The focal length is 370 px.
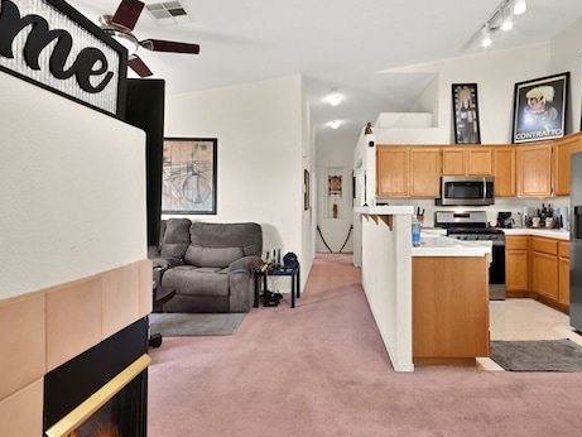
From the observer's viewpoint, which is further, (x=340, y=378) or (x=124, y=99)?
(x=340, y=378)

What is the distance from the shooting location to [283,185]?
15.8 ft

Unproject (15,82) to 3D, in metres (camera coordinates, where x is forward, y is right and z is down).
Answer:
(0.68, -0.47, -0.23)

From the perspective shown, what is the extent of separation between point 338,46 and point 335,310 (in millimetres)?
2985

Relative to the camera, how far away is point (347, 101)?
6.36 metres

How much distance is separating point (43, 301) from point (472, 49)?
543cm

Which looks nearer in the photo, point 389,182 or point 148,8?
point 148,8

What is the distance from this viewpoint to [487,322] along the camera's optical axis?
256cm

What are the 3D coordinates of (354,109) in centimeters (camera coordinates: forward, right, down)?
(690, 124, -212)

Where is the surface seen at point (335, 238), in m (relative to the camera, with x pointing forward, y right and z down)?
(9.43, 1.19, 0.50)

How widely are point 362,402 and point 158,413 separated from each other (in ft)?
3.77

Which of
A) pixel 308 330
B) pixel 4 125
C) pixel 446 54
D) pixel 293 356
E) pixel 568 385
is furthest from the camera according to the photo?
pixel 446 54

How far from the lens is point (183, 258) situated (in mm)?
4682

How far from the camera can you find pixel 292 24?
3430 millimetres

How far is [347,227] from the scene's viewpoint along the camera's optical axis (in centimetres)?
938

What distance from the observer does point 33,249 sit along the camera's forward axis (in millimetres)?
731

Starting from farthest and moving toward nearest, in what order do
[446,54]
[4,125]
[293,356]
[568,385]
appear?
[446,54] > [293,356] > [568,385] > [4,125]

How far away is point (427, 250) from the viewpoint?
2.62 metres

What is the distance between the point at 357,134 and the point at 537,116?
4.96 metres

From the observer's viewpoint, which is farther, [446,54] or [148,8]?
[446,54]

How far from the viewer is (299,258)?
479 cm

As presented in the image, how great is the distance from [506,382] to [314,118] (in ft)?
20.1

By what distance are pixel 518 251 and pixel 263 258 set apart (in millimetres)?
3266
